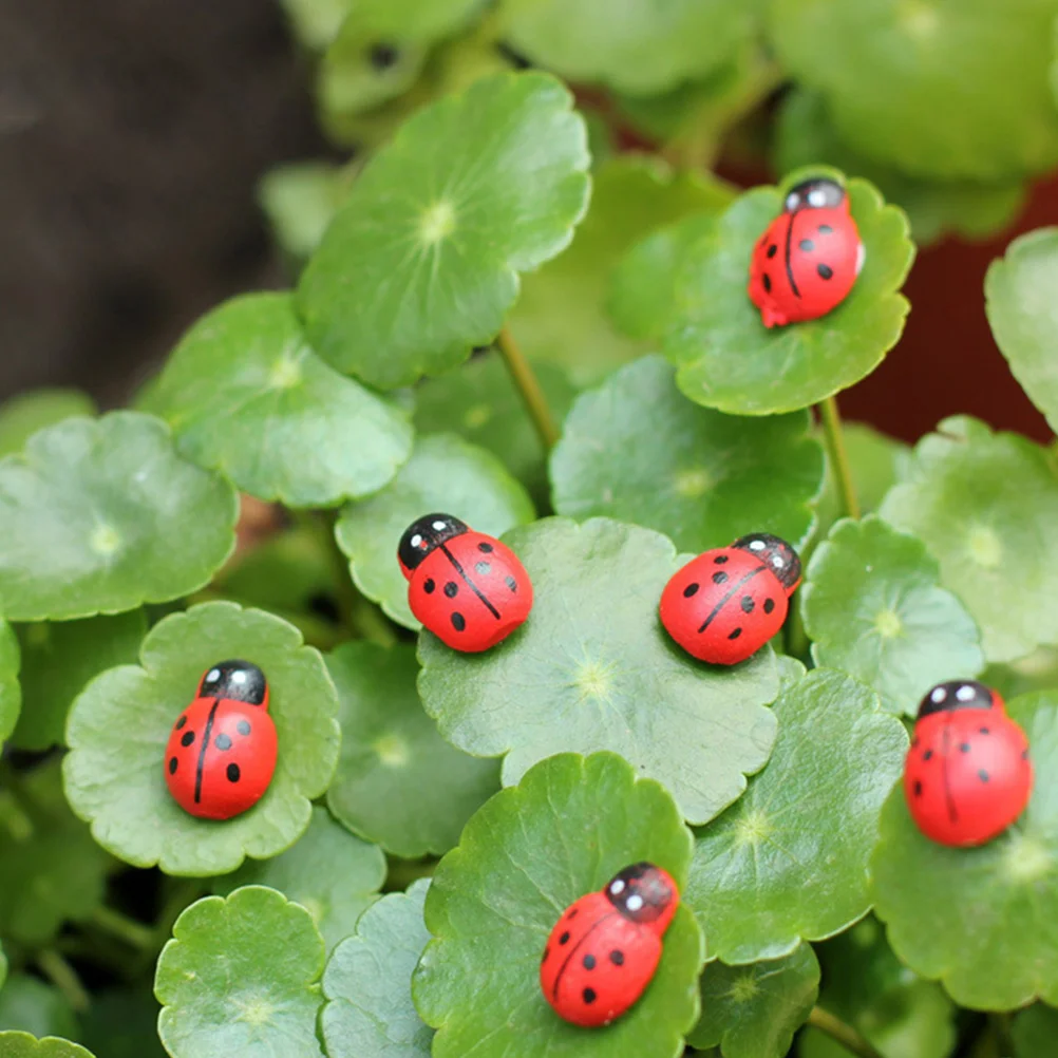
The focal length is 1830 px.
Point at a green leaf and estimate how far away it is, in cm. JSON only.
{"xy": [603, 674], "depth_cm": 14.5}
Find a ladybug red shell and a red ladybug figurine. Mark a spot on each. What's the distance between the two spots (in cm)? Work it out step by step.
Ladybug red shell: pixel (222, 744), depth ≈ 14.5 cm
Red ladybug figurine: pixel (607, 946), depth ≈ 12.6 cm
Gap across the image ≈ 3.2 cm
Depth gap = 14.5 − 12.6 = 1.9 cm
Total distance = √(gap across the image² + depth gap²) = √(3.2² + 1.9²) = 3.7 cm
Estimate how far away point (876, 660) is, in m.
0.155
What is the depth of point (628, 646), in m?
0.146
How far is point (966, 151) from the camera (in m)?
0.205
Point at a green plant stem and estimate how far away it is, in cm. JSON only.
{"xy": [838, 456], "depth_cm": 16.7}
